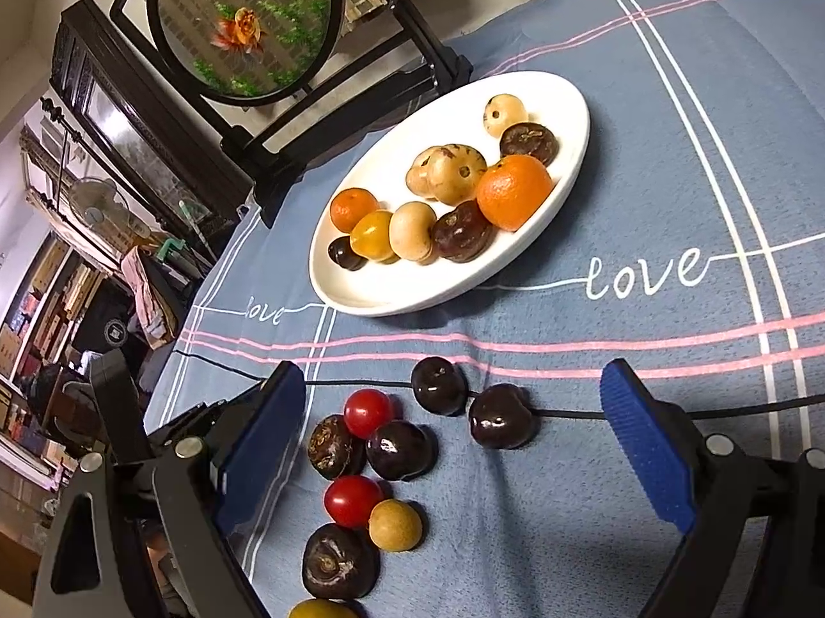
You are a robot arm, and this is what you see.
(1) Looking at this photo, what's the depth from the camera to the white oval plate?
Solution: around 29.1 centimeters
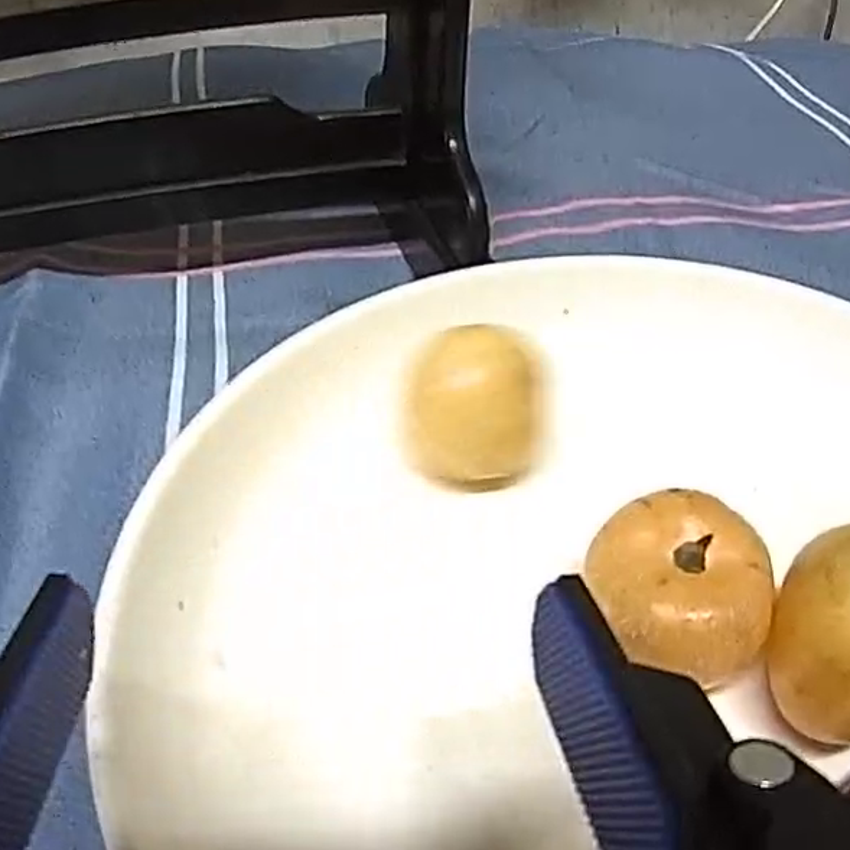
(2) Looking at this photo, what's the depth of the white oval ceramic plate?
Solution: around 17.9 centimeters
